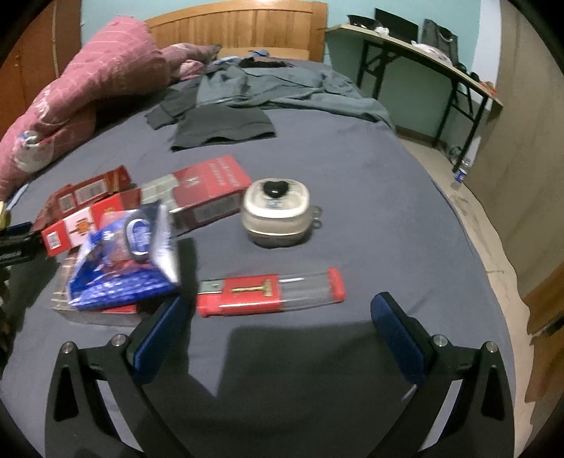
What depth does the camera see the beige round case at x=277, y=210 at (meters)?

Its depth is about 0.132 meters.

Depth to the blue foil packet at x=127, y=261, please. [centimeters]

Maybe 9.1 centimeters.

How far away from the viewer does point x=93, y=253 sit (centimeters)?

Approximately 8.8 centimeters.

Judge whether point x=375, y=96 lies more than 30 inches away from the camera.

yes

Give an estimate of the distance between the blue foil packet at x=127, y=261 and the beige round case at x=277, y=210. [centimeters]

I get 9.1 centimeters.

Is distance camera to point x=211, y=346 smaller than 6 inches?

yes

